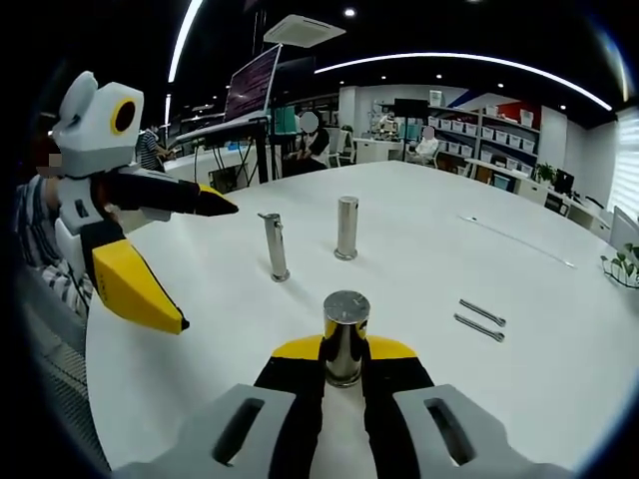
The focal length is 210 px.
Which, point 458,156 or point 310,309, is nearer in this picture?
point 310,309

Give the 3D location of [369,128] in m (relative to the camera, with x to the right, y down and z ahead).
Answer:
(1.059, -3.296, 5.321)

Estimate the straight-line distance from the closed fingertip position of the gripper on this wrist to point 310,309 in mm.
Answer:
45

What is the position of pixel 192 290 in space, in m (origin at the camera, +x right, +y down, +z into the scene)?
(-0.139, 0.046, 0.172)

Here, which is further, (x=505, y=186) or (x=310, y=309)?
(x=505, y=186)

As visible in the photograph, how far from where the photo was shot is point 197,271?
198 mm

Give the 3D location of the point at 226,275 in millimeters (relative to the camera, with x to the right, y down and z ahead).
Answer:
(-109, 33, 196)

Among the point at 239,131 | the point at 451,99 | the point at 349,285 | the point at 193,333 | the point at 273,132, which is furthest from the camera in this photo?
the point at 451,99

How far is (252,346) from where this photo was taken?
0.13m

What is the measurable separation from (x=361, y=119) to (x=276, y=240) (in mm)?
6343

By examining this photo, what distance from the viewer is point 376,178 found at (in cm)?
58.6

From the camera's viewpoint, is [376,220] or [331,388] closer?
[331,388]

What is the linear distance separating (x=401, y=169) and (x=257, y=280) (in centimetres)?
75.8

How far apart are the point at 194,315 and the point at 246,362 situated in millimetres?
70

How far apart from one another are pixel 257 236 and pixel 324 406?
0.23 meters

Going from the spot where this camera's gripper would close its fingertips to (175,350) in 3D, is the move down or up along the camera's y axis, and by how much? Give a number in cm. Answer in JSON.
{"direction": "down", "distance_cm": 2.0}

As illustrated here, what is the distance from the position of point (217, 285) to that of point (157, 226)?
270mm

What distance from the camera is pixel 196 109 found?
12.294 feet

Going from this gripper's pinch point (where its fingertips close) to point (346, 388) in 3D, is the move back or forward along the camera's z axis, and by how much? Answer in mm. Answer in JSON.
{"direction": "back", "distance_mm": 20}

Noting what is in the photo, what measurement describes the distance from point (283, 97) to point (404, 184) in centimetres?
158.1

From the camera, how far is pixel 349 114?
207.92 inches

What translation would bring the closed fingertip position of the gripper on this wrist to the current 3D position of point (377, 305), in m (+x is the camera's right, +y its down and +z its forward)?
(0.033, -0.010, 0.042)

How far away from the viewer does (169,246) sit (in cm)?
24.1

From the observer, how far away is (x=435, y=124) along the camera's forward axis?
4.06m

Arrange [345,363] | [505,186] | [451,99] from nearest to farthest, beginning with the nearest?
[345,363]
[505,186]
[451,99]

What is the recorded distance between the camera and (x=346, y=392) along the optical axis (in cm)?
10.3

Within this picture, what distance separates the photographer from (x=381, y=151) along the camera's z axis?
10.354 feet
